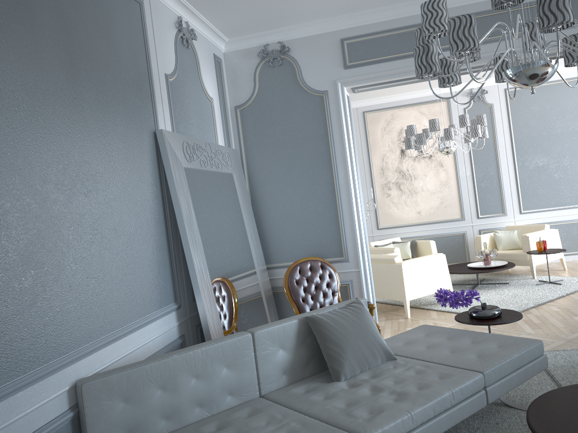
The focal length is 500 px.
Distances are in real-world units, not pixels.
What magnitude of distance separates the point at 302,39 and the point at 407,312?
2820 millimetres

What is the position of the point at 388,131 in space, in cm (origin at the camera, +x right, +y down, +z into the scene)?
(151, -116, 764)

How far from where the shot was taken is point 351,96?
7286 millimetres

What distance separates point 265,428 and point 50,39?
1.83 meters

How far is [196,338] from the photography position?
10.2ft

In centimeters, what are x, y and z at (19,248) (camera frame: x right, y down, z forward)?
(-96, 15, 178)

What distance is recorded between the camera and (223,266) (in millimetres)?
3342

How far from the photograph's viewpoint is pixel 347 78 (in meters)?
4.13

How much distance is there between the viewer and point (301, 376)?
257cm

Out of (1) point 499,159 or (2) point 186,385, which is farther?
(1) point 499,159

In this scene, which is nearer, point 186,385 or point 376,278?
point 186,385

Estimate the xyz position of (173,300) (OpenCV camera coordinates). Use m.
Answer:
(-0.66, 0.53, 2.88)

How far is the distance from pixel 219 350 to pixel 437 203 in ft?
19.2

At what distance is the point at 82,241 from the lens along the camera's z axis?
83.9 inches

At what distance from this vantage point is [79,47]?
7.50 feet

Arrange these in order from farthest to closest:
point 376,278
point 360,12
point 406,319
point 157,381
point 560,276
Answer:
point 560,276 > point 376,278 > point 406,319 > point 360,12 > point 157,381

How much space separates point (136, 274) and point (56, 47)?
3.66 feet

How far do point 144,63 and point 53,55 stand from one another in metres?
0.83

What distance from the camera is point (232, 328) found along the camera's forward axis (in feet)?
10.6

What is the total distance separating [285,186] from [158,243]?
5.55 ft

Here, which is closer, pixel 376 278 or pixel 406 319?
pixel 406 319

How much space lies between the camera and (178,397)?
2157mm

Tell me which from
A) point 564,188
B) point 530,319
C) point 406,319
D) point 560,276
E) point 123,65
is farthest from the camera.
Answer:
point 564,188
